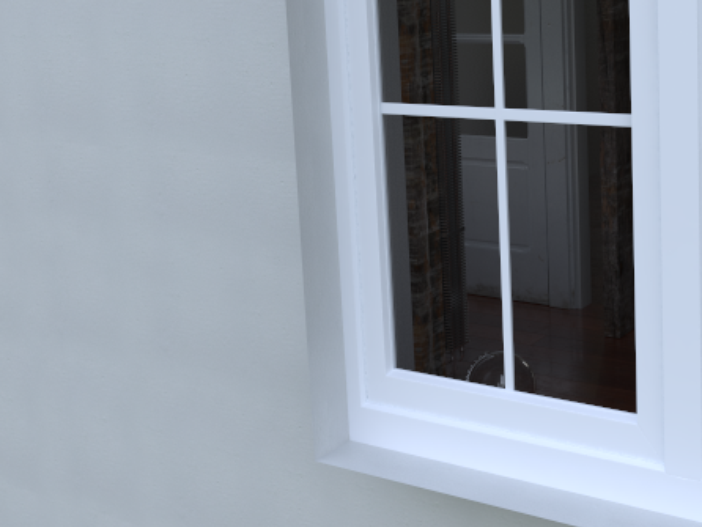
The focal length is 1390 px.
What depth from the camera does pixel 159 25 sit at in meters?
3.24

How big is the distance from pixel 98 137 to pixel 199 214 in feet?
1.18

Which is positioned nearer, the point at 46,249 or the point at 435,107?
the point at 435,107

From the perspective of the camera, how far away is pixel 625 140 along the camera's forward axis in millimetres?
5586

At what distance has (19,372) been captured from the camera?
12.6 ft

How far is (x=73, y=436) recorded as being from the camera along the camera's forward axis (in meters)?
3.78

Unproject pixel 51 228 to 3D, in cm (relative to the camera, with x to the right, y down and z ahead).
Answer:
(-79, -9, 364)

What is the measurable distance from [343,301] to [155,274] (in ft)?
2.25

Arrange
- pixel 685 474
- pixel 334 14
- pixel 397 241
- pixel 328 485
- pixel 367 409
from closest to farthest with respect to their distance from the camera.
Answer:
pixel 685 474
pixel 334 14
pixel 367 409
pixel 328 485
pixel 397 241

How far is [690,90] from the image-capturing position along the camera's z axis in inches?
94.7

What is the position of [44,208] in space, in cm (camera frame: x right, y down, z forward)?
(-81, -14, 363)

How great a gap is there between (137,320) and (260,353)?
397 millimetres

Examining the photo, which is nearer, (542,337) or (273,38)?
(273,38)

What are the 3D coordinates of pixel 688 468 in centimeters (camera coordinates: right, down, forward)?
(60, 36, 259)

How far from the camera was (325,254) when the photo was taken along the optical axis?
2888mm

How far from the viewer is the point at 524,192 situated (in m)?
6.13

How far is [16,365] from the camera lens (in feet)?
12.7

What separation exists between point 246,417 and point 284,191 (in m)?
0.60

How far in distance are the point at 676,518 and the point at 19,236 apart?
1913mm

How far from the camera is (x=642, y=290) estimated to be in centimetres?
257

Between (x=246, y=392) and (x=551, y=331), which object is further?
(x=551, y=331)

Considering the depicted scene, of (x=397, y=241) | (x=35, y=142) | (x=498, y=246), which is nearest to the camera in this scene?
(x=35, y=142)

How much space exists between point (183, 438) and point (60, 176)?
0.74m
